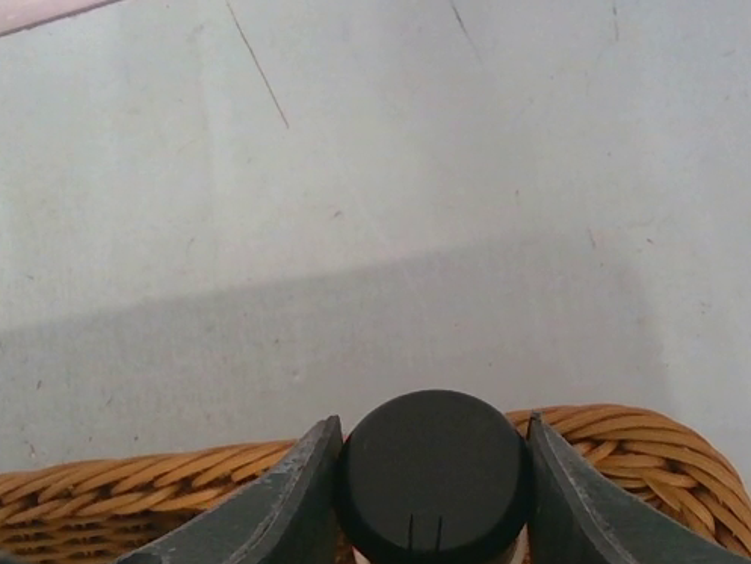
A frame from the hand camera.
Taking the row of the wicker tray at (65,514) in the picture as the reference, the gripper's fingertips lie above it.
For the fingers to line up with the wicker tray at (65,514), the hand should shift 11.5 cm to the left.
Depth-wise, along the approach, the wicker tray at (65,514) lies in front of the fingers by 0.8 cm.
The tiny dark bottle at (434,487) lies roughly 3.4 cm from the fingertips.
